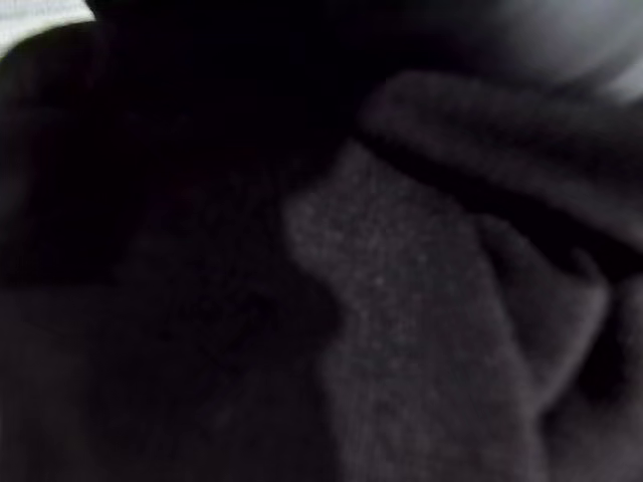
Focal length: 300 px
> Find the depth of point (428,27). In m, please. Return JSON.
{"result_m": 0.052}
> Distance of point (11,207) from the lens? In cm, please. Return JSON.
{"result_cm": 6.2}
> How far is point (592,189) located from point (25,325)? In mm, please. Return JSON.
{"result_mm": 93}
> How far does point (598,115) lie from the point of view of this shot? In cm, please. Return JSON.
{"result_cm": 4.6}
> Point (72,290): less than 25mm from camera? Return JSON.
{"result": false}
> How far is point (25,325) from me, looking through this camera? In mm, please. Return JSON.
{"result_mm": 49}
